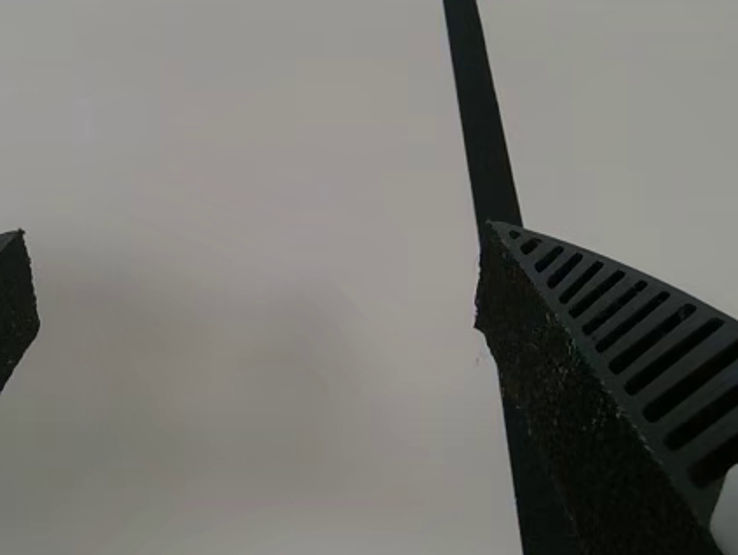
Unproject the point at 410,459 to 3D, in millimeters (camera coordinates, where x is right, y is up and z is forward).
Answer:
(17, -77, 295)

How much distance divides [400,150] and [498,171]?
0.058 metres

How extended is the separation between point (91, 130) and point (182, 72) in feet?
0.249

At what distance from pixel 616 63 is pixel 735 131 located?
0.087 m

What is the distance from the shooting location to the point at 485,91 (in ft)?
1.471

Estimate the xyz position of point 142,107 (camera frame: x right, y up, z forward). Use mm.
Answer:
(-142, 107, 415)

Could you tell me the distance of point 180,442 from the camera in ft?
0.950

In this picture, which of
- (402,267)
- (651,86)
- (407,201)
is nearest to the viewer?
(402,267)

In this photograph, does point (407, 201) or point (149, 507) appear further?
point (407, 201)

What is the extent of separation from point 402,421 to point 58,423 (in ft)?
0.494

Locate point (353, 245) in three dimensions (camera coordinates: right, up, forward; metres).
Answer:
(-0.009, 0.017, 0.363)

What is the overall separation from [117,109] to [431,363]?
0.252 meters

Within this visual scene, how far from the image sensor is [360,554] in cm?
26.9

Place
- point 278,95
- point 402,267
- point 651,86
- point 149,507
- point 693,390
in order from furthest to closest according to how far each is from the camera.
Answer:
1. point 651,86
2. point 278,95
3. point 402,267
4. point 149,507
5. point 693,390

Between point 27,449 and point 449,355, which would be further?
point 449,355

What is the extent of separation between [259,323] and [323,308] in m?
0.033

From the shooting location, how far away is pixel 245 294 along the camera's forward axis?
0.339 metres

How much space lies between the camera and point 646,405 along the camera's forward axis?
0.080 metres

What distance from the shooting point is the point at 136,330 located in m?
0.320

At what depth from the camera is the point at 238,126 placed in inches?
16.21

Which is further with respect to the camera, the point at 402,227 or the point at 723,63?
the point at 723,63

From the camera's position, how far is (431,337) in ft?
1.091

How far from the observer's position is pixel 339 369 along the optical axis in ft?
1.045
